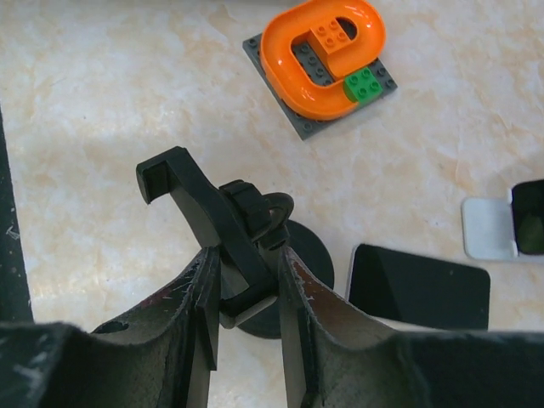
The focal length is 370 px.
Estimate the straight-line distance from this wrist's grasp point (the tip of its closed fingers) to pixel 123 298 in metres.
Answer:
0.239

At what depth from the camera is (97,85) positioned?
0.377m

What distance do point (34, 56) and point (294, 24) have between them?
27.6 centimetres

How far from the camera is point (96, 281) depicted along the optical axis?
0.337m

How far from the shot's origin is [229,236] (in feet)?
0.462

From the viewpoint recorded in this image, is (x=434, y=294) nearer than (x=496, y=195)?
Yes

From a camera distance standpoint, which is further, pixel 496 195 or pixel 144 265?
pixel 496 195

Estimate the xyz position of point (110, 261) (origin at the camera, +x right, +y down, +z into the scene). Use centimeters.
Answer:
(-15.4, 5.5, 34.3)

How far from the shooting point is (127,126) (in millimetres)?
373

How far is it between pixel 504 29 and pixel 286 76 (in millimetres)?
303

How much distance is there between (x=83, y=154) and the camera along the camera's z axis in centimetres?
36.0

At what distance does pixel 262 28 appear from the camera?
1.373 feet

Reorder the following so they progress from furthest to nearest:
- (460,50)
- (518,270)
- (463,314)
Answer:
(460,50), (518,270), (463,314)

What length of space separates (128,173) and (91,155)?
4.2cm

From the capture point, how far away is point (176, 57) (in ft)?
1.299

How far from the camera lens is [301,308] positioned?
0.088 metres

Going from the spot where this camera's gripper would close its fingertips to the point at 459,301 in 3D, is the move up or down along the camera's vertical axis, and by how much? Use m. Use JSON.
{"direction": "down", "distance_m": 0.077}

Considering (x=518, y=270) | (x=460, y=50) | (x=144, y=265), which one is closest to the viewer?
(x=144, y=265)

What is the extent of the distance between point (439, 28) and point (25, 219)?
1.670ft

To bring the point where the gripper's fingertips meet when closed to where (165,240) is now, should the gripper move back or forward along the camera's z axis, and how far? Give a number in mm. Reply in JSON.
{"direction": "forward", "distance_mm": 206}

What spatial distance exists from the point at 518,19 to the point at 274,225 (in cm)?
50.5

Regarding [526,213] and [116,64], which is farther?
[116,64]

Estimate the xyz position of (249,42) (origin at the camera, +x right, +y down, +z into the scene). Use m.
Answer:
(-0.025, -0.176, 0.399)

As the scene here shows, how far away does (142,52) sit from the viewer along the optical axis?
0.392 meters

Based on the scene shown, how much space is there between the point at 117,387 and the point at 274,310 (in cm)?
31.3

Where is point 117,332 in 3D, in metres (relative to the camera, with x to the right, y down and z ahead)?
(-0.029, 0.024, 0.067)

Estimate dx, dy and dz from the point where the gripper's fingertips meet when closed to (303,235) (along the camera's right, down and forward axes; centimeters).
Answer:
(4.0, 0.9, 20.6)
